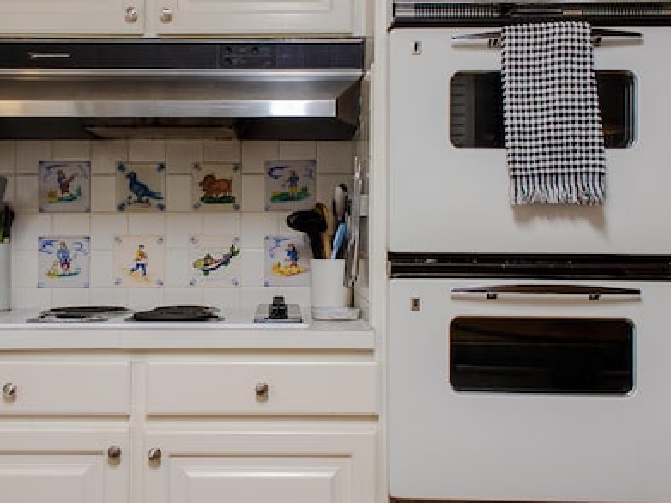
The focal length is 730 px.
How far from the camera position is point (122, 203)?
210cm

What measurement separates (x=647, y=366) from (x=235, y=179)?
45.7 inches

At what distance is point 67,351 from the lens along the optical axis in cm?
158

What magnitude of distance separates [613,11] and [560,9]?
0.11 metres

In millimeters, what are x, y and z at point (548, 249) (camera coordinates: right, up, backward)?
(450, 5, -1613)

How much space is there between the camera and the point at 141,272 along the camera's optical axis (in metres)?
2.10

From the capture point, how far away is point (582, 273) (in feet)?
5.34

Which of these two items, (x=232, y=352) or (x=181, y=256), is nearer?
(x=232, y=352)

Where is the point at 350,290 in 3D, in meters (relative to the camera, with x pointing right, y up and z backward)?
(0.04, -0.10, -1.96)

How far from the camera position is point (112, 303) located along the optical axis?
6.89 feet

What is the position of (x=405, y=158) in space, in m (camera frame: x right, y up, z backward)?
(0.15, 0.20, -1.58)

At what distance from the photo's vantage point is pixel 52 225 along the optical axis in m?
2.08

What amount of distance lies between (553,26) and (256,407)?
102 centimetres

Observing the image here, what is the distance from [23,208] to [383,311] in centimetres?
114

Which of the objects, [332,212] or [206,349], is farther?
[332,212]

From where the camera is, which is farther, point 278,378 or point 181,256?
point 181,256

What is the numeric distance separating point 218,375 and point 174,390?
10cm

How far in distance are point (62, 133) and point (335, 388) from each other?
107cm

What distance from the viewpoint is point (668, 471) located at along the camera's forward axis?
1628mm

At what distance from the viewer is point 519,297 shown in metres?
1.60

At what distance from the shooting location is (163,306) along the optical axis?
206 cm
